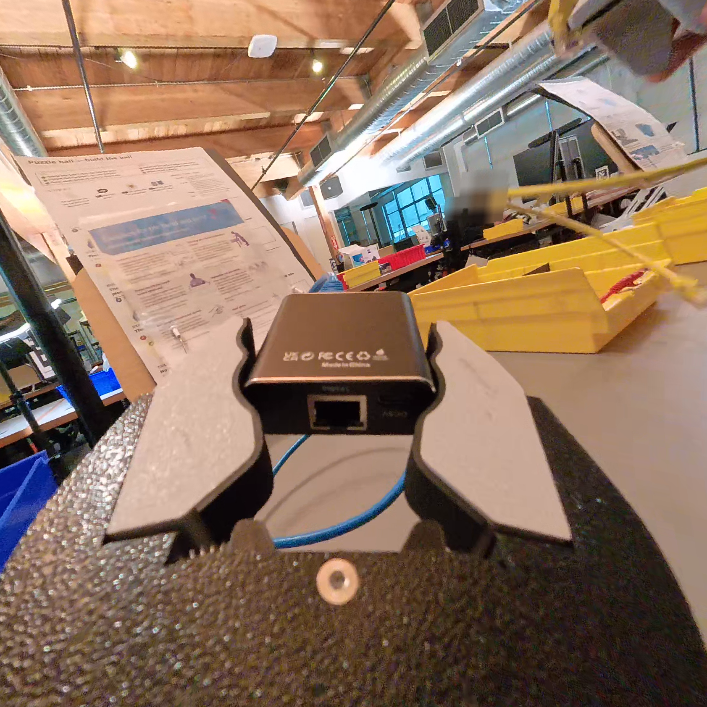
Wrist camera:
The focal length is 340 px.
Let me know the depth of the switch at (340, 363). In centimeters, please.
It's 9.6 centimeters away.

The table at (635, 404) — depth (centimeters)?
28.5 centimeters or so.

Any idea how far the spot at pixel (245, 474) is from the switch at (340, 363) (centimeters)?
Estimated: 4.0 centimeters.

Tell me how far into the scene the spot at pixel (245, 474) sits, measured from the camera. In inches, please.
It's about 2.7 inches away.

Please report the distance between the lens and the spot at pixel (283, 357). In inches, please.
Its depth is about 3.9 inches.

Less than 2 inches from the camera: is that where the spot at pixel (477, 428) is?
no

